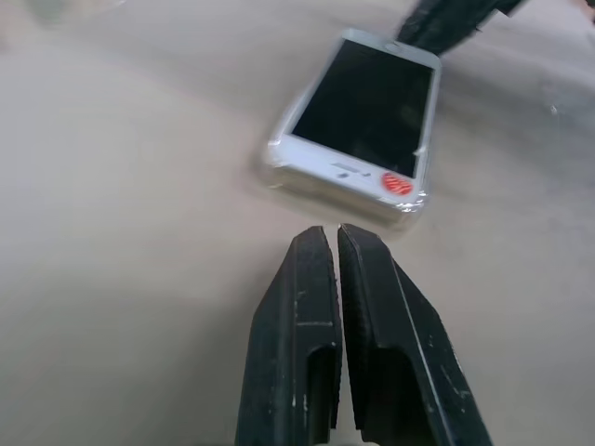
### Camera-to-surface at (392, 55) range? Reply in plain English.
As far as I can tell, the surface at (392, 55) is 0.188 m from the camera.

### Camera-to-surface at (285, 177) range? Reply in plain English.
As far as I can tell, the surface at (285, 177) is 0.128 m from the camera.

### Camera-to-surface at (298, 135) range? Reply in plain English.
As far as I can tell, the surface at (298, 135) is 0.135 m from the camera.

### Camera-to-surface at (334, 403) range? Reply in plain English.
As far as I can tell, the surface at (334, 403) is 0.061 m from the camera.

### Camera-to-surface at (345, 150) range? Reply in plain English.
As far as I can tell, the surface at (345, 150) is 0.135 m from the camera.

### Camera-to-surface at (224, 164) range? Reply in plain English.
As far as I can tell, the surface at (224, 164) is 0.133 m from the camera.

### What distance is the surface at (230, 169) from the camera at? Reply in plain English.
As far as I can tell, the surface at (230, 169) is 0.133 m from the camera.

### Roughly how far is the surface at (298, 135) from the surface at (392, 55) in the actual scene? Reply in plain English.
Going straight from the surface at (298, 135) to the surface at (392, 55) covers 0.090 m.

